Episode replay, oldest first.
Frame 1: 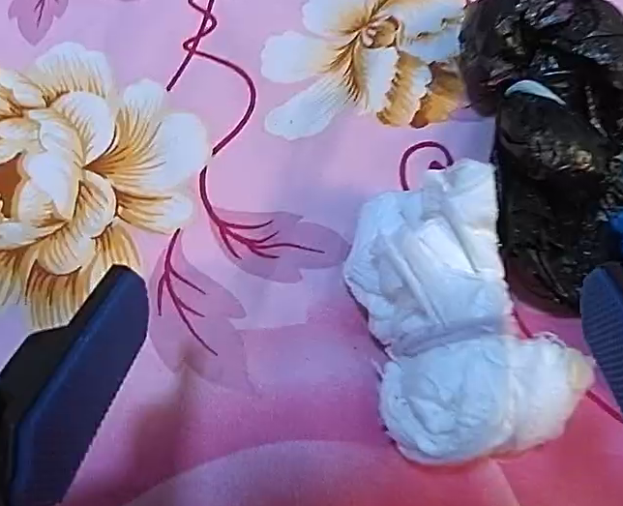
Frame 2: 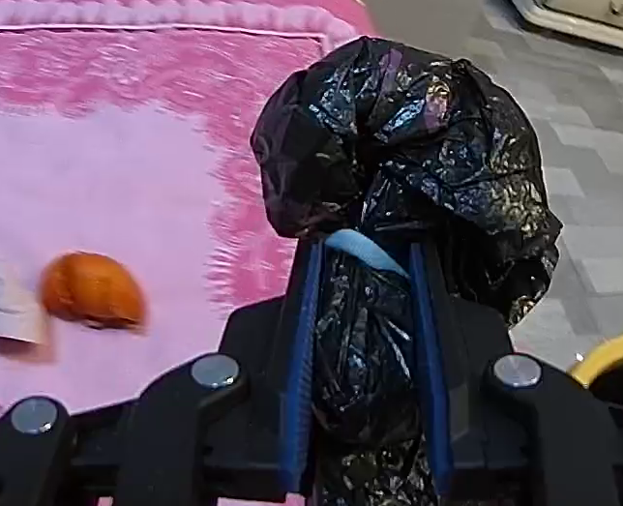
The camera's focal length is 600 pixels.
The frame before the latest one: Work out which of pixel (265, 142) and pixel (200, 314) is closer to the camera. I'd say pixel (200, 314).
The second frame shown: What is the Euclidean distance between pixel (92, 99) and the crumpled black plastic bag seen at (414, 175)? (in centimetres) That's roughly 41.8 cm.
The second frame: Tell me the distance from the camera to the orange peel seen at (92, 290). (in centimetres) 33.0 cm from the camera.
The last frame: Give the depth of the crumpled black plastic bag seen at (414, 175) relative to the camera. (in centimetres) 11.4 cm or so.
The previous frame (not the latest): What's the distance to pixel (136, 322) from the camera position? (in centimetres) 11.8 cm or so.
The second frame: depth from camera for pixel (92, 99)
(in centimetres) It's about 46.2 cm away.
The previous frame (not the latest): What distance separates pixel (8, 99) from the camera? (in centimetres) It's roughly 19.2 cm from the lens.
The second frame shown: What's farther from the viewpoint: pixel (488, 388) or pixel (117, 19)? Pixel (117, 19) is farther.
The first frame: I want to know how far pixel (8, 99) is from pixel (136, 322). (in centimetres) Approximately 12.5 cm.
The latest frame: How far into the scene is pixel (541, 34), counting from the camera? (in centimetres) Its depth is about 193.5 cm.
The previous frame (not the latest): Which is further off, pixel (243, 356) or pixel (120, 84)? Looks like pixel (120, 84).
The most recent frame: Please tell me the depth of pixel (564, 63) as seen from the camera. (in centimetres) It's about 183.1 cm away.
